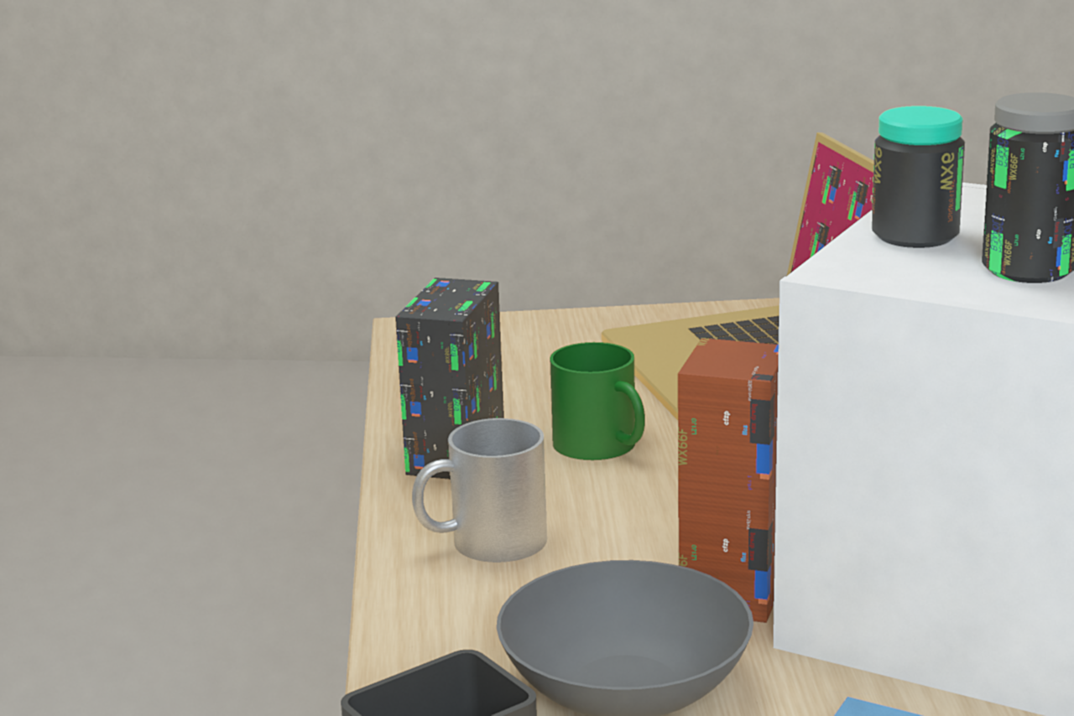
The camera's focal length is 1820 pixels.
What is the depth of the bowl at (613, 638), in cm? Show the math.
Physical span ~ 18.5 cm
Opposite edges: (498, 638), (750, 638)
Span in pixels = 750 - 498 = 252 px
Depth = focal length * physical span / span in pixels = 1820 * 18.5 / 252 = 133.6 cm
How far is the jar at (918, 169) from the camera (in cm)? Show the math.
Physical span ~ 10.5 cm
Opposite edges: (915, 247), (921, 107)
Span in pixels = sqrt((921 - 915)**2 + (247 - 107)**2) = 140 px
Depth = focal length * physical span / span in pixels = 1820 * 10.5 / 140 = 136.5 cm
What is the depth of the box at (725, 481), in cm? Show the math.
Physical span ~ 19.2 cm
Opposite edges: (724, 582), (728, 340)
Span in pixels = sqrt((728 - 724)**2 + (582 - 340)**2) = 242 px
Depth = focal length * physical span / span in pixels = 1820 * 19.2 / 242 = 144.4 cm
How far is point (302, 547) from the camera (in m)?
3.346
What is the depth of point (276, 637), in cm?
304.6
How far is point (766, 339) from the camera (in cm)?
198.4
